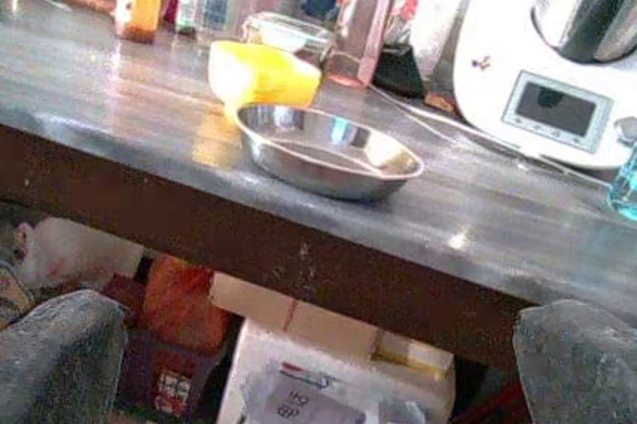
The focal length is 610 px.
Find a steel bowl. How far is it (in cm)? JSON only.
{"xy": [369, 159], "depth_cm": 51.5}
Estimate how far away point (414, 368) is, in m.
1.058
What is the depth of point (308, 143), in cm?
52.1
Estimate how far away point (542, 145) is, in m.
0.764
